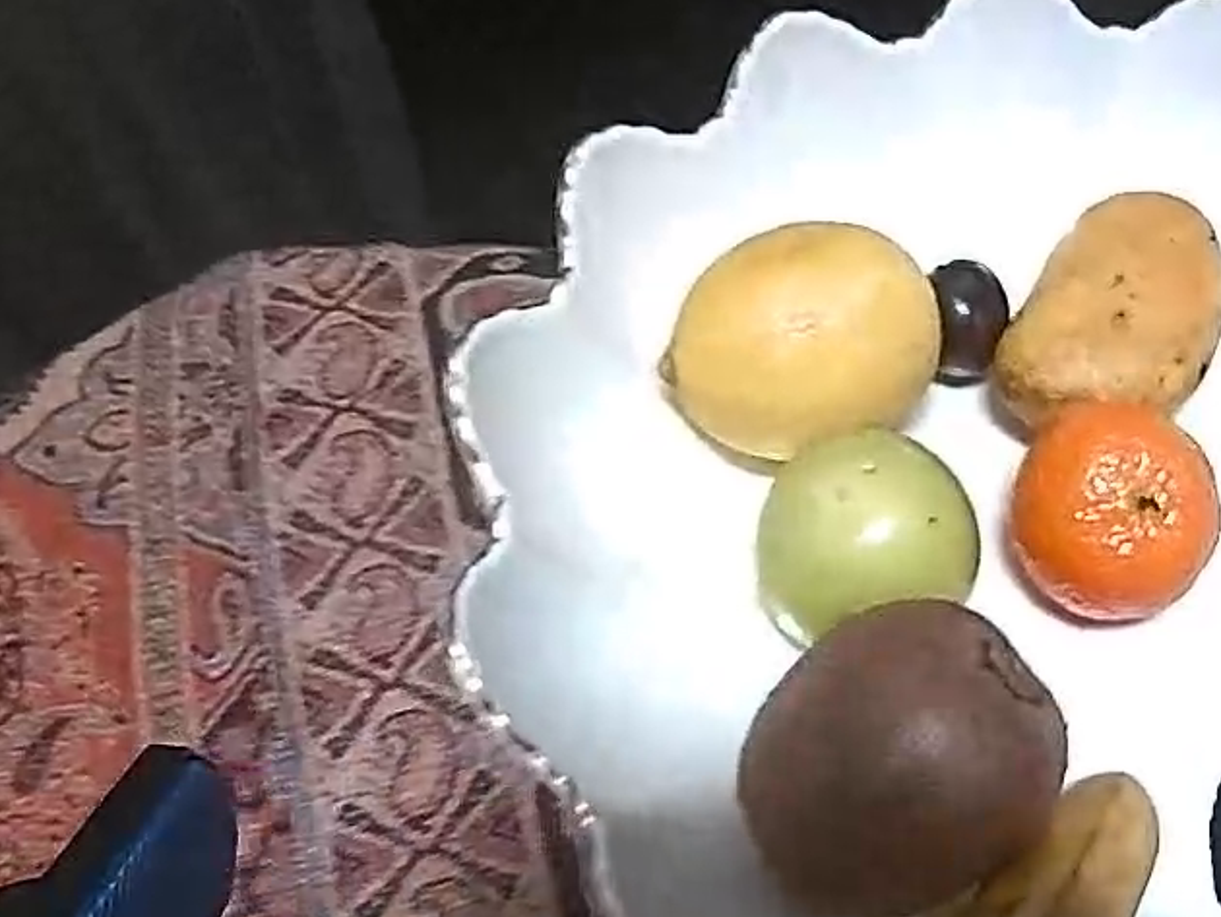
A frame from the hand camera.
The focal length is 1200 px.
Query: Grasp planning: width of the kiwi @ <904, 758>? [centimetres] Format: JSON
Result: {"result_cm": 5.8}
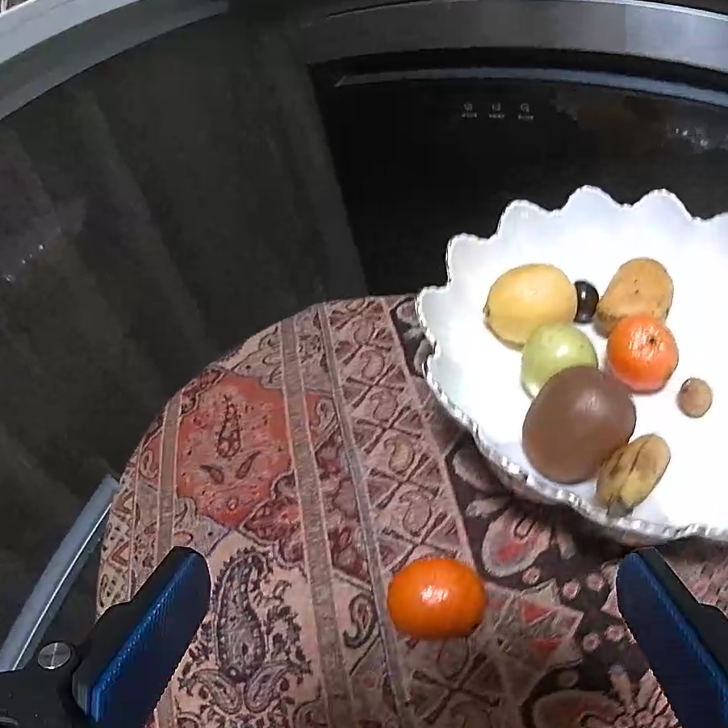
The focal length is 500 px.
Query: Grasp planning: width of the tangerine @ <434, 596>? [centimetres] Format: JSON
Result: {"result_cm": 4.5}
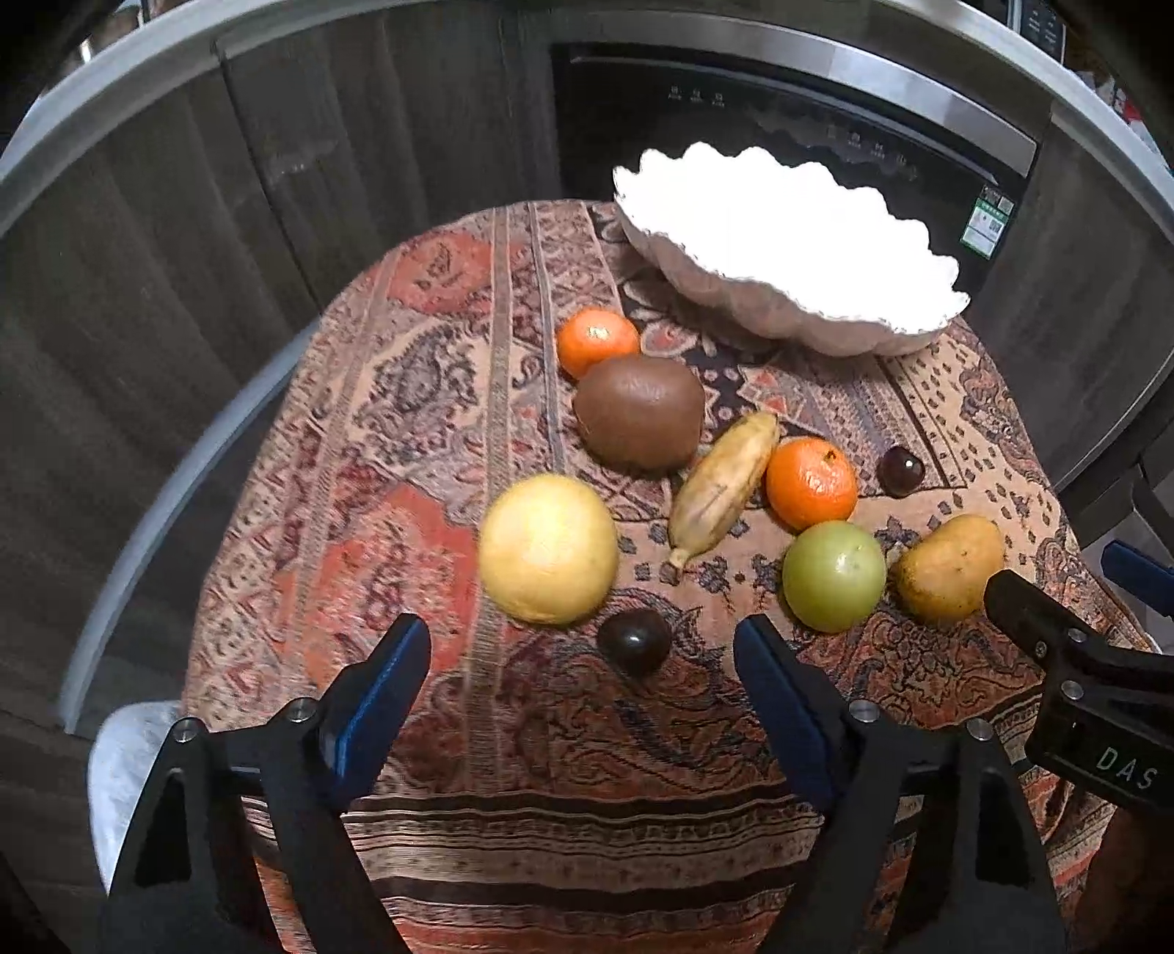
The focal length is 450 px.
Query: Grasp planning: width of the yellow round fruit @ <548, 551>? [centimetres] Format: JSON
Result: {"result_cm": 5.2}
